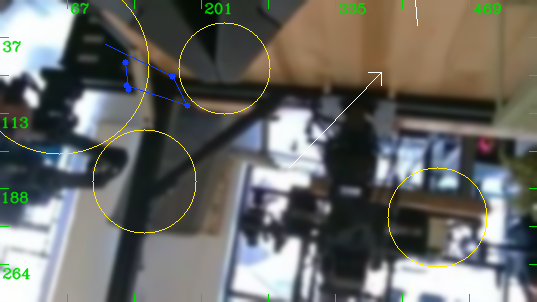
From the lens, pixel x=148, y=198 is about 0.811 metres away.
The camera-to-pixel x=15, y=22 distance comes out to 2.942 metres.
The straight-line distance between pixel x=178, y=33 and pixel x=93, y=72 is 0.900 metres.
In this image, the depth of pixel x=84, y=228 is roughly 4.205 metres.
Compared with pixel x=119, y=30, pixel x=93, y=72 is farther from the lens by 0.204 metres.
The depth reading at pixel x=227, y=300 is 4.035 metres.
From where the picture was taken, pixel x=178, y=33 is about 0.077 metres away.
